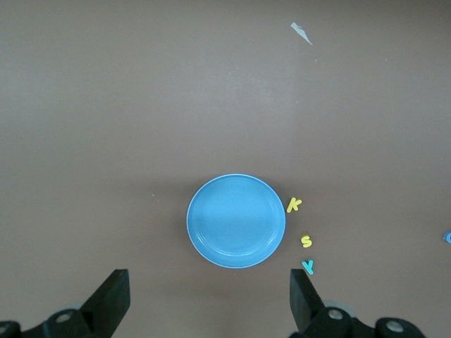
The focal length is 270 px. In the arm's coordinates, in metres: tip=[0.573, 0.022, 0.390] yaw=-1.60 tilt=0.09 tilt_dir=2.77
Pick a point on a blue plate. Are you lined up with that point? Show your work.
Blue plate: pixel (235, 217)
Going straight down, the gripper lands at: (228, 168)
Offset right in the picture ≈ 0.012 m
Offset up in the picture ≈ -0.104 m
Picture right, in the arm's axes = (cos(yaw), sin(yaw)) = (cos(-1.60), sin(-1.60)) = (-0.029, -1.000)
Picture up, in the arm's axes = (-sin(yaw), cos(yaw)) = (1.000, -0.029)
Move = offset right × picture right + offset up × picture up = 0.012 × (-0.029, -1.000) + (-0.104) × (1.000, -0.029) = (-0.104, -0.009) m
Goal = tip + move = (0.573, 0.022) + (-0.104, -0.009) = (0.469, 0.013) m
Distance to move = √((-0.104)² + (-0.009)²) = 0.104 m
Lined up (within 0.02 m)? 0.104 ≥ 0.02, so no
